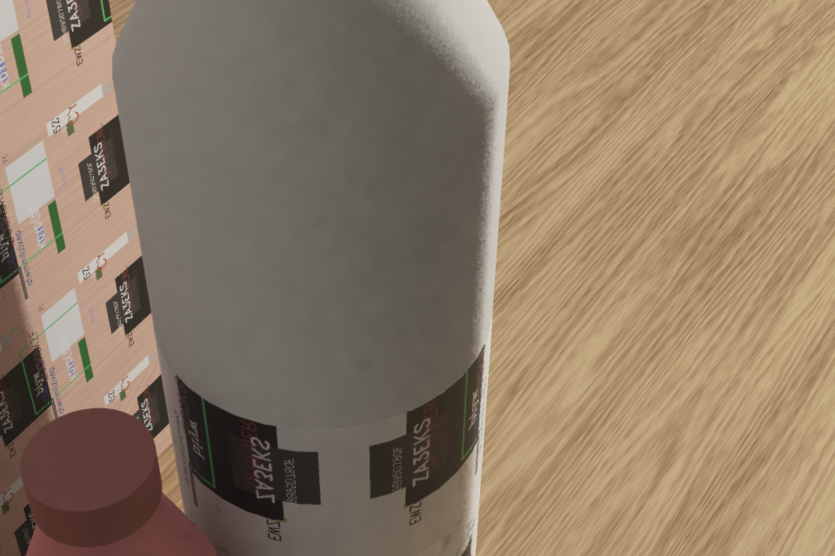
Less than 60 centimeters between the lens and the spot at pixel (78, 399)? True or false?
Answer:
True.
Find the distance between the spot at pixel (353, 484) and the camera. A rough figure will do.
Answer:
34 centimeters.
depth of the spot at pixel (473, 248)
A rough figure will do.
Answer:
31 centimeters.
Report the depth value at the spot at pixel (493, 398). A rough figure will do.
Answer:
54 centimeters.
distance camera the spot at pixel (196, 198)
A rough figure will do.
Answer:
29 centimeters.
